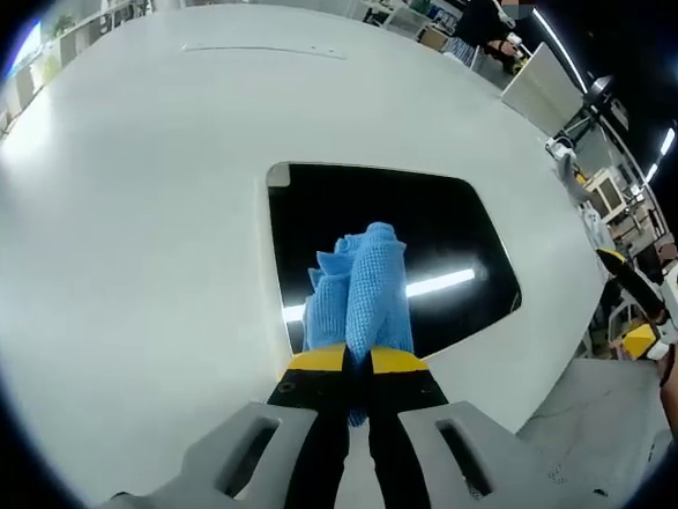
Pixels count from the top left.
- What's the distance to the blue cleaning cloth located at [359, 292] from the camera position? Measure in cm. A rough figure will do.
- 13 cm from the camera.
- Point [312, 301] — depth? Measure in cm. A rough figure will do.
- Somewhere near 14 cm.
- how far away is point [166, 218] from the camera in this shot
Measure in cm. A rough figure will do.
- Maybe 13 cm.
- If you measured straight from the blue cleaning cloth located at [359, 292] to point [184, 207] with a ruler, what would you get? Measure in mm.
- They're about 129 mm apart.
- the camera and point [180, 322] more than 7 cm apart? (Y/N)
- Y
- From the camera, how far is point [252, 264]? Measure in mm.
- I'd estimate 144 mm.
